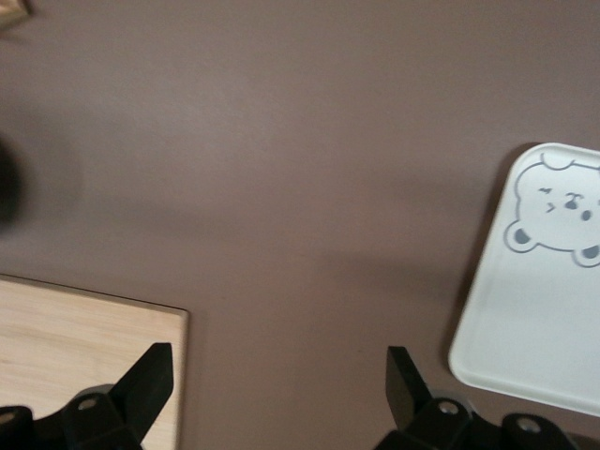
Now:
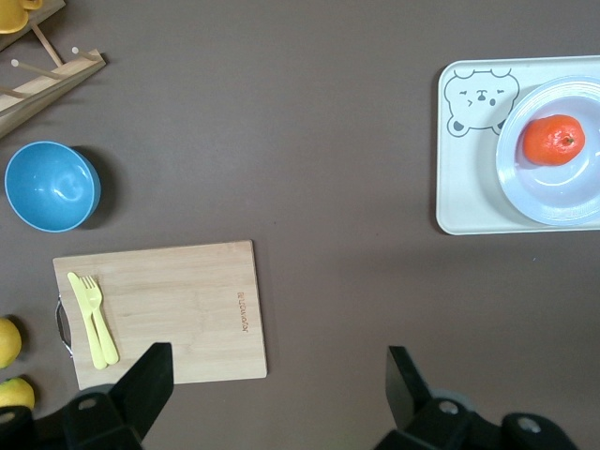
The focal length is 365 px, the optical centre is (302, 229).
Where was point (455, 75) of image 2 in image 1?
[541, 161]
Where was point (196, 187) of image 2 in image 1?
[126, 221]
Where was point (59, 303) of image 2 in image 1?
out of view
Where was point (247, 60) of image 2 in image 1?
[233, 60]
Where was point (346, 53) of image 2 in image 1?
[383, 87]
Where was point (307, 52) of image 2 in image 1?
[326, 71]
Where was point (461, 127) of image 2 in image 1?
[526, 239]
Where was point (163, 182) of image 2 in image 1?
[83, 203]
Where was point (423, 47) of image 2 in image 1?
[504, 106]
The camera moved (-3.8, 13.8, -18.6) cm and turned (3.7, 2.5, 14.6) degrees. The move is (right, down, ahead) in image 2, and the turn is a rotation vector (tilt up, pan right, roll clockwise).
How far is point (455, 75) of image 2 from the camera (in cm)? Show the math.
Match in image 1: (541, 161)
Lens distortion: small
With the camera's turn undone = (541, 161) rotated by (-3.7, -2.5, -14.6) degrees = (495, 133)
Shift in y = 133 - 75 = 58 px
Pixels from centre = 133 - 229 = -96 px
Depth = (focal length × move down - pixels from centre × move ahead) / shift = (365 × 13.8 - (-96) × (-18.6)) / 58 = (5037 - 1785.6) / 58 = 3251.4 / 58 = 56.1 cm
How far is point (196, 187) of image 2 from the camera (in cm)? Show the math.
Match in image 1: (126, 221)
Lens distortion: small
With the camera's turn undone = (126, 221) rotated by (-3.7, -2.5, -14.6) degrees = (112, 292)
Shift in y = 292 - 187 = 105 px
Pixels from centre = 292 - 229 = 63 px
Depth = (focal length × move down - pixels from centre × move ahead) / shift = (365 × 13.8 - 63 × (-18.6)) / 105 = (5037 - (-1171.8)) / 105 = 6208.8 / 105 = 59.1 cm
